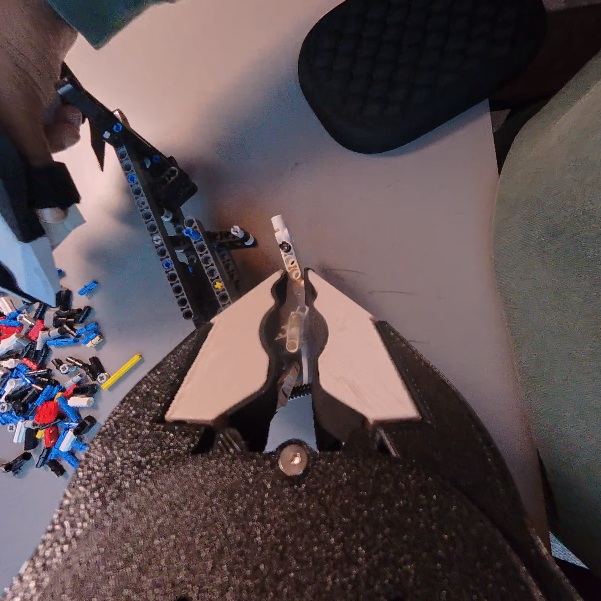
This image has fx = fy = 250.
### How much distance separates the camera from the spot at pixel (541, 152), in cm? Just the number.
16.0

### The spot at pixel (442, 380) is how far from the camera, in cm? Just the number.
7.4

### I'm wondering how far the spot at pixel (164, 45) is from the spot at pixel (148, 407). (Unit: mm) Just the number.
330

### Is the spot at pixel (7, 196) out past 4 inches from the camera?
yes

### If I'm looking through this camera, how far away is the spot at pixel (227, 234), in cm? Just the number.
15.8

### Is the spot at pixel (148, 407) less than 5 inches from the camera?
yes

